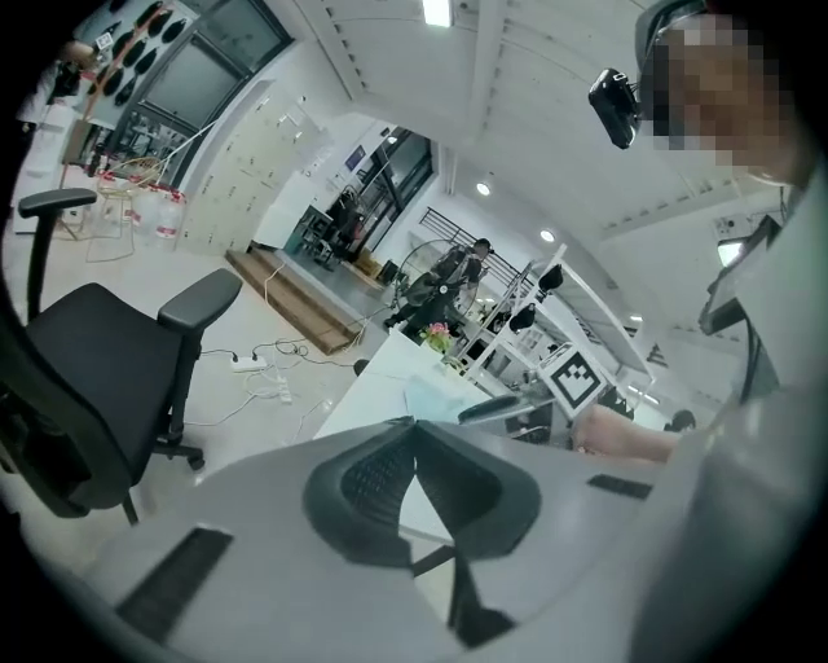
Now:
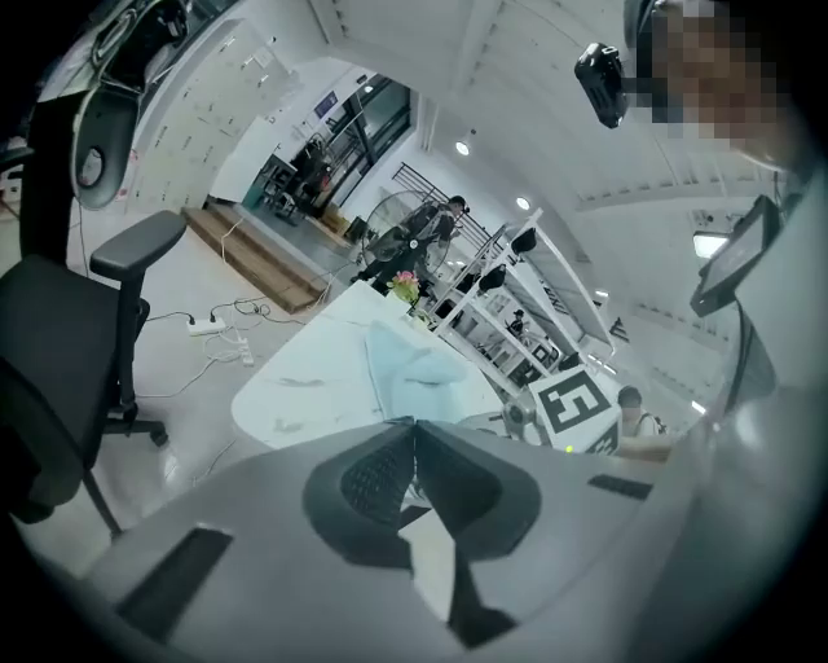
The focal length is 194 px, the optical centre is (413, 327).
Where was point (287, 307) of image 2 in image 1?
[325, 349]
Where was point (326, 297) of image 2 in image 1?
[361, 339]
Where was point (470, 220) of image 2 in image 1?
[497, 258]
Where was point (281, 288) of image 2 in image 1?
[319, 330]
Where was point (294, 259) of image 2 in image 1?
[331, 303]
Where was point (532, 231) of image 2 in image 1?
[558, 267]
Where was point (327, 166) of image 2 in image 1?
[360, 215]
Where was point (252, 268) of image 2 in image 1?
[293, 311]
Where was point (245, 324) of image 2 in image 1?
[284, 363]
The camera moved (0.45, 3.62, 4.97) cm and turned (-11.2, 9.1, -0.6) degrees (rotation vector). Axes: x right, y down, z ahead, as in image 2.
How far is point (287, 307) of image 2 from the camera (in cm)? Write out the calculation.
Same point in image 1: (325, 349)
Lens distortion: too large to triangulate
Depth by eye ≈ 145.6 cm
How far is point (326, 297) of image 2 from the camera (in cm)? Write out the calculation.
Same point in image 1: (361, 339)
Lens distortion: small
With the camera's turn undone = (361, 339) rotated by (11.2, -9.1, 0.6) degrees = (326, 300)
Parallax in y = 300 - 297 = 3 px, too small to triangulate
Depth by eye ≈ 202.3 cm
